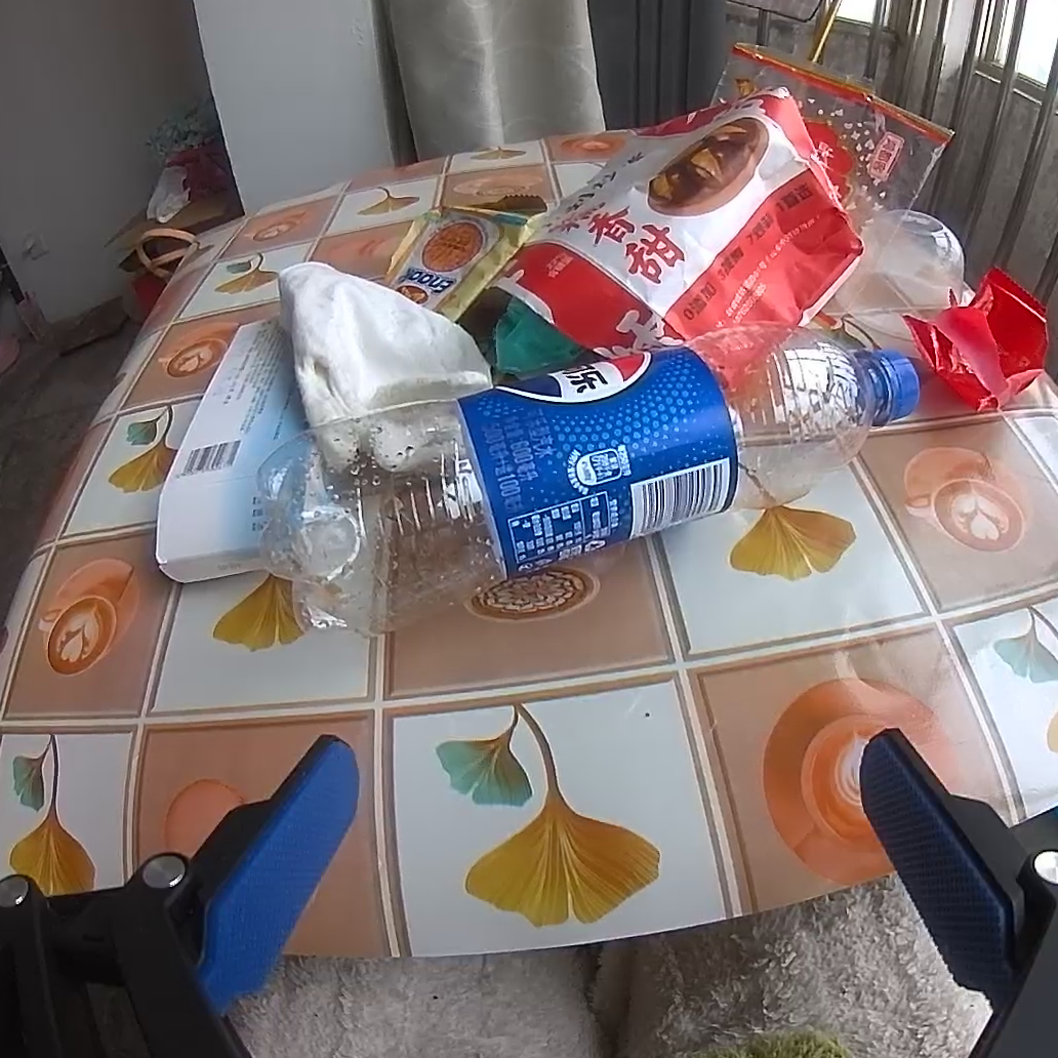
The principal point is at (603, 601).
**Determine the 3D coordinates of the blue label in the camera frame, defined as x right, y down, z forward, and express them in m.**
-0.003, -0.033, 0.178

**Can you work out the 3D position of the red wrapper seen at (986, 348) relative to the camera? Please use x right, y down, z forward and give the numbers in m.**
0.191, -0.113, 0.266

